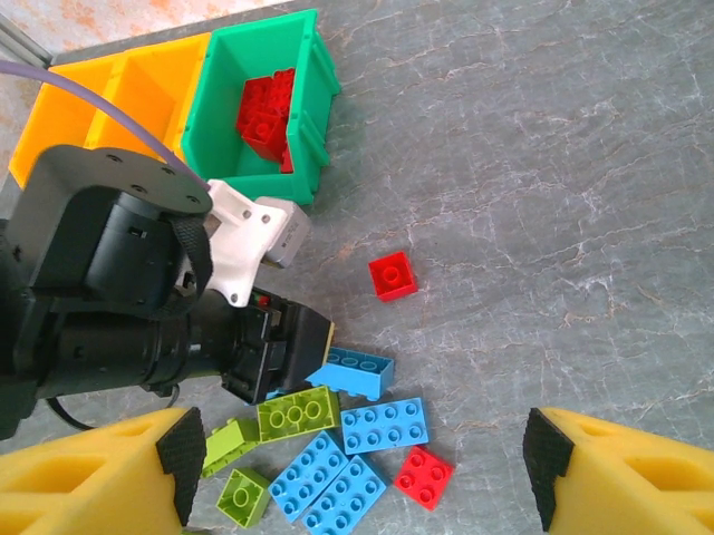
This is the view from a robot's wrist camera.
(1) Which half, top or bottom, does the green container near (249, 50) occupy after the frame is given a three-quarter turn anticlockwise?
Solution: top
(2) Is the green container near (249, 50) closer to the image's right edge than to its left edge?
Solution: no
